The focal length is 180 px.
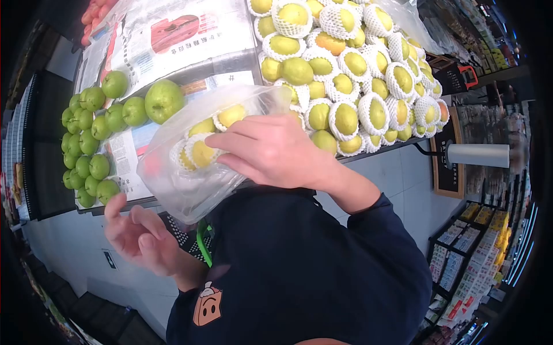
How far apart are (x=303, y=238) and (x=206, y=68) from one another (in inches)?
16.48

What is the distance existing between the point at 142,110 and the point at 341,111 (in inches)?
18.52

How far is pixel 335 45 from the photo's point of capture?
12.89 inches

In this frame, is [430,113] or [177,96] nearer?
[177,96]

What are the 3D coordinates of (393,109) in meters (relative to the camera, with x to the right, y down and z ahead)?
(0.308, -0.133, 0.358)

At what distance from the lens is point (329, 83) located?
36.7cm

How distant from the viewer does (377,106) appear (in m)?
0.350

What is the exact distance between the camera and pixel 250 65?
1.249 feet

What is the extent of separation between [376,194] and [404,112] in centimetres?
25.7

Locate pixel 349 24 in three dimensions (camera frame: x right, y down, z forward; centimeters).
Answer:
(17.0, -30.0, 27.1)

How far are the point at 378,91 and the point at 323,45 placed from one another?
178 mm

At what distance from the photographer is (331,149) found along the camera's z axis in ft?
1.292

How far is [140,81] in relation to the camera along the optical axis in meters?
0.335

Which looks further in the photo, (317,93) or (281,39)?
(317,93)

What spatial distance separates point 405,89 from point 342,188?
311 millimetres

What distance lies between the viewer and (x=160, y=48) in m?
0.313

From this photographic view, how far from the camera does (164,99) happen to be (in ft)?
0.999

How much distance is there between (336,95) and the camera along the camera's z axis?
1.211ft

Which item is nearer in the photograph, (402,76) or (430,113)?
(402,76)

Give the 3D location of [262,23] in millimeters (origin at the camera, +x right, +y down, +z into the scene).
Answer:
(-22, -318, 314)

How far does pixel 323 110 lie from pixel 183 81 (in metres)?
0.350
